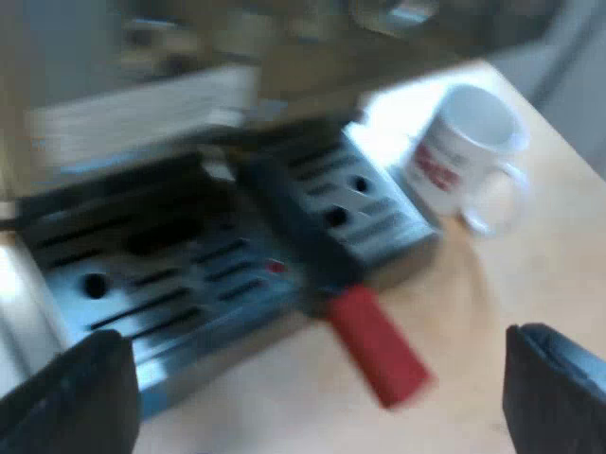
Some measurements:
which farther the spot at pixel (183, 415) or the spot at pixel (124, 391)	the spot at pixel (183, 415)
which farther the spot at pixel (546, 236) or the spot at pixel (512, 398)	the spot at pixel (546, 236)
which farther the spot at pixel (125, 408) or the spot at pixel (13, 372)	the spot at pixel (13, 372)
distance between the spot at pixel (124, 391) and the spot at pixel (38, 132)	8.6 centimeters
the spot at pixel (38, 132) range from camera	16.1 centimeters
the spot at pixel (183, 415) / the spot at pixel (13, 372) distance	11.0 centimeters
